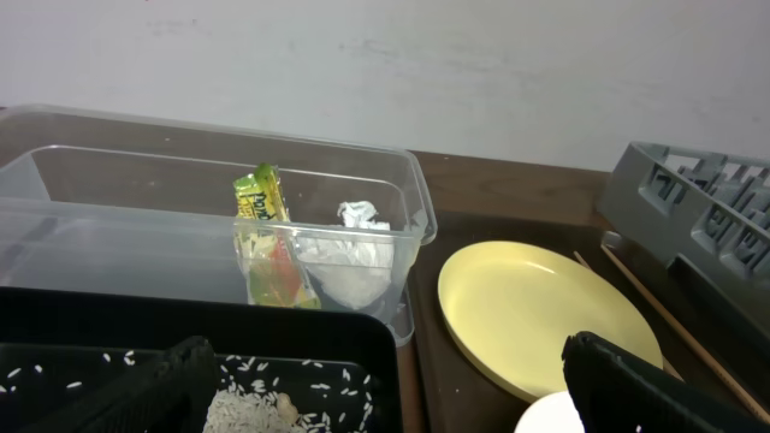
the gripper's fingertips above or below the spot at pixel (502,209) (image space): Below.
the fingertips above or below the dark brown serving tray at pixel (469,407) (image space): Above.
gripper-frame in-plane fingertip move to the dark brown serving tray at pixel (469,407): 5.6 cm right, 15.9 cm down.
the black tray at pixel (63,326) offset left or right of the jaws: 20.6 cm left.
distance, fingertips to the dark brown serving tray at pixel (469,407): 20.1 cm.
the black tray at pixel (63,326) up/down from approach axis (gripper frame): 9.8 cm down.
